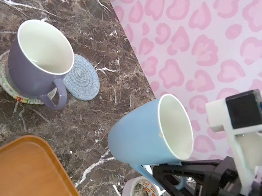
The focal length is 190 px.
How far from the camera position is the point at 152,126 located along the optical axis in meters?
0.231

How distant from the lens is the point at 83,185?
0.322 meters

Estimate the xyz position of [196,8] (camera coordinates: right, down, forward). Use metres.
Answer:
(0.181, -0.232, 0.611)

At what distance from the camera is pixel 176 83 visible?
0.673 meters

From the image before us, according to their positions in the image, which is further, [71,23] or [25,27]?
[71,23]

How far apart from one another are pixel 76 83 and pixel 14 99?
0.135m

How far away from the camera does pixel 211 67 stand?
1.992 ft

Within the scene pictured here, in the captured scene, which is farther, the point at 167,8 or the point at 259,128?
the point at 167,8

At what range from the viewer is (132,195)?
1.188 feet

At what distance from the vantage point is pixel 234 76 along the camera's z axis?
22.76 inches

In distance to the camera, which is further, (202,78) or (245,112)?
(202,78)

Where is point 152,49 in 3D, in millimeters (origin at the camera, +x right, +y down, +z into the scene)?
(68, -152, 703)

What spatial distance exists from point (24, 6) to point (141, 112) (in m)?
0.348

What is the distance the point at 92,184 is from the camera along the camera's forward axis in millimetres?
335

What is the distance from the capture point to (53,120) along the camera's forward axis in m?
0.338

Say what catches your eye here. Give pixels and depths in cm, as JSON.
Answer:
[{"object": "lavender mug", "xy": [30, 71], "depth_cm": 26.0}, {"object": "grey-blue coaster", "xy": [82, 81], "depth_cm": 42.2}, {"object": "cream coaster", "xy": [2, 74], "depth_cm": 30.0}]

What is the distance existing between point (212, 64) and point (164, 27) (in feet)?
0.615

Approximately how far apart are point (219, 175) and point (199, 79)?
45.9cm
